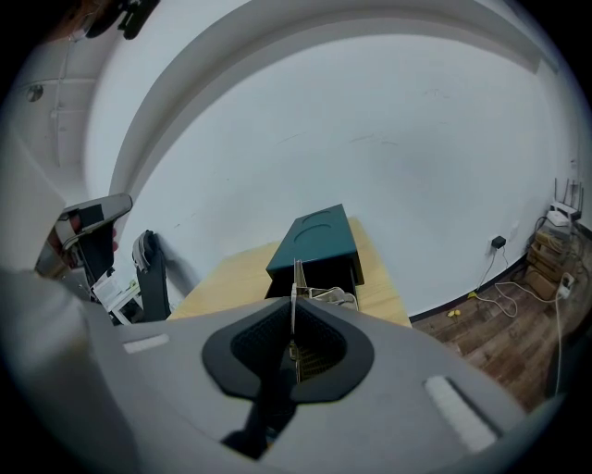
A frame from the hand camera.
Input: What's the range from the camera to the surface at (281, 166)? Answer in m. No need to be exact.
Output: 0.43
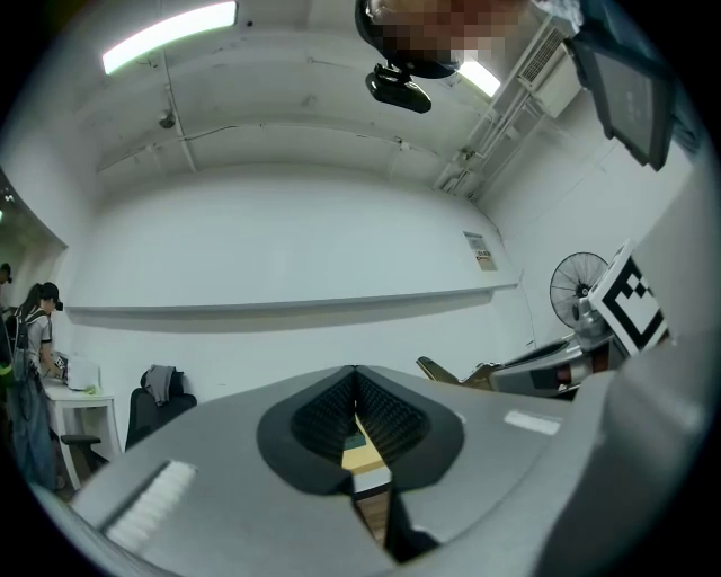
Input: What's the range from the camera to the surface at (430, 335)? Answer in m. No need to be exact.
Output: 1.43
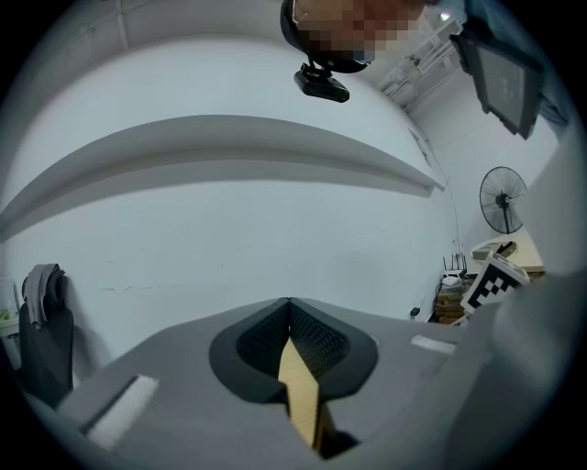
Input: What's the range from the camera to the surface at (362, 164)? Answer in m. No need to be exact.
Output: 0.82
